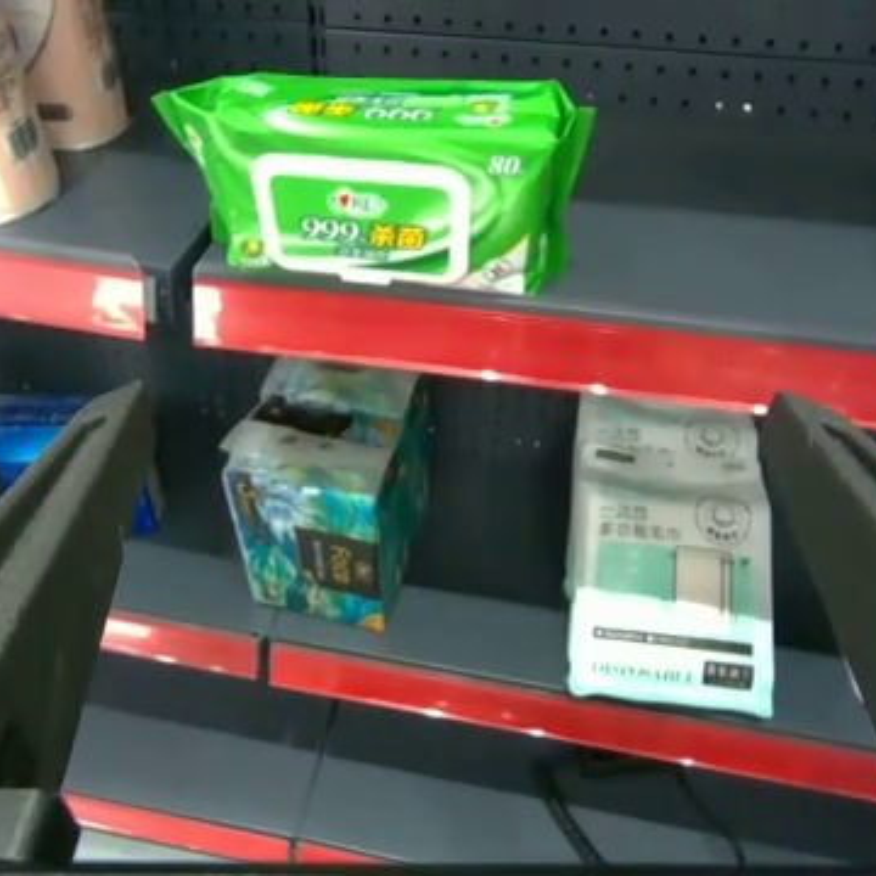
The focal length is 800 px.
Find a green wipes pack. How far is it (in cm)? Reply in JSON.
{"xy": [366, 181], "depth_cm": 39.9}
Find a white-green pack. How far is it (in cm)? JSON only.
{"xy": [672, 573], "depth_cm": 69.7}
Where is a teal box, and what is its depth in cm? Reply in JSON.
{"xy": [332, 497], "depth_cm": 62.1}
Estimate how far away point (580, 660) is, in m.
0.678
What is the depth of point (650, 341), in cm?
43.4
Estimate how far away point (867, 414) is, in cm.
42.5
